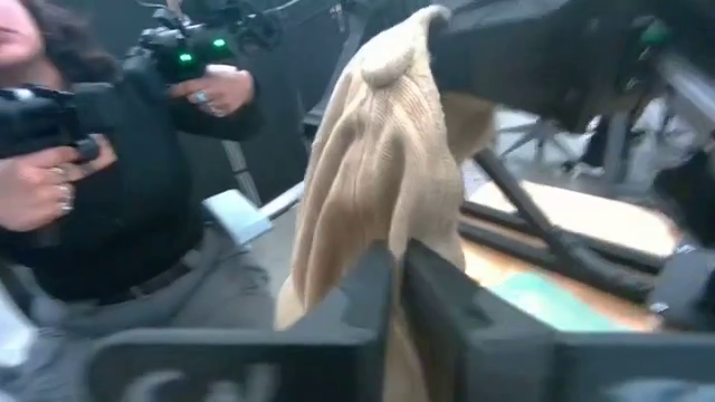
Check: pixel 404,255 nearer than 240mm to camera? Answer yes or no.
Yes
Please report the distance between the lens and pixel 221,235. Tell me briefly.
It's roughly 908mm from the lens.
Is pixel 693,319 further back in the scene than pixel 278,144? Answer yes or no.
No
Which one is closer up, pixel 55,254 or pixel 439,309? Tell me briefly.
The closer one is pixel 439,309.
Quick one: depth of pixel 394,68? Tell me briefly.
Maybe 107mm.
